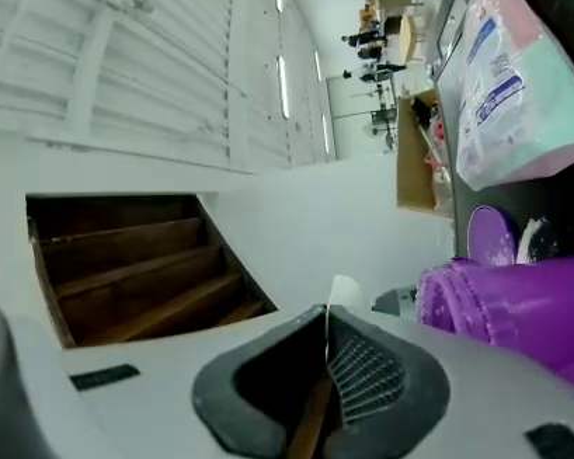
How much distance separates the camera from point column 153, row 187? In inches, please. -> 51.6
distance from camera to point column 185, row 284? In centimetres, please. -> 136.3
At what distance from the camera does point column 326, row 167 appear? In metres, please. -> 1.545
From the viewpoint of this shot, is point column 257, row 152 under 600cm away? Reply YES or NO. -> YES
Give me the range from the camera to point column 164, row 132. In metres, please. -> 1.636
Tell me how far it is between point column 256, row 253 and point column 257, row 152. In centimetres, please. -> 183.4
